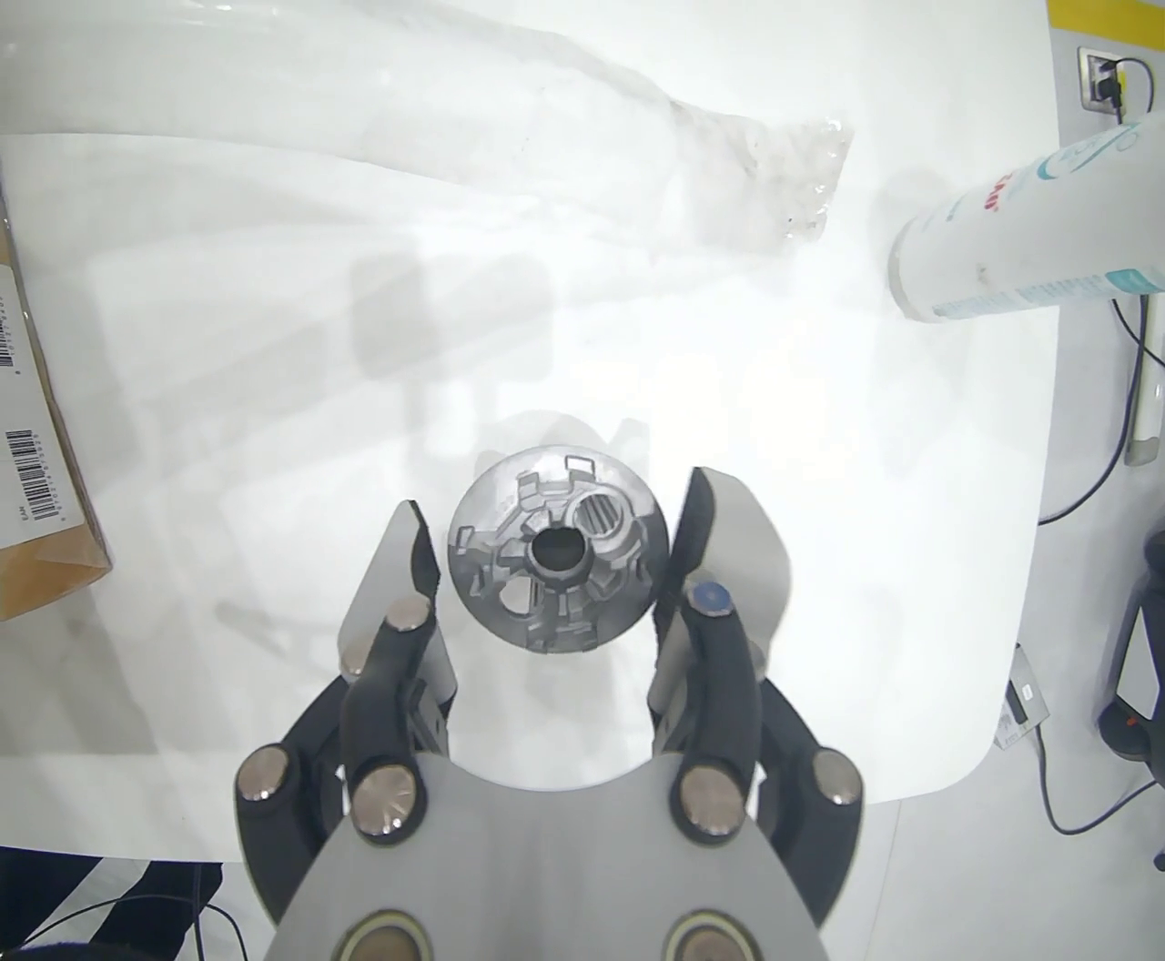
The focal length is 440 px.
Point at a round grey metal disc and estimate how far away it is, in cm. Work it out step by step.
Position in the image: (555, 564)
Opposite edges: (448, 549), (668, 549)
Size in the image = 668 - 448 = 220 px
Physical size ≈ 5.4 cm
Depth = focal length × physical size / size in the image = 440 × 5.4 / 220 = 10.8 cm
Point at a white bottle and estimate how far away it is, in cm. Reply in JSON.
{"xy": [1018, 247], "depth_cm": 10.0}
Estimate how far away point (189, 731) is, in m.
0.20
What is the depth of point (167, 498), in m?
0.17
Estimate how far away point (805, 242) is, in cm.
14.5
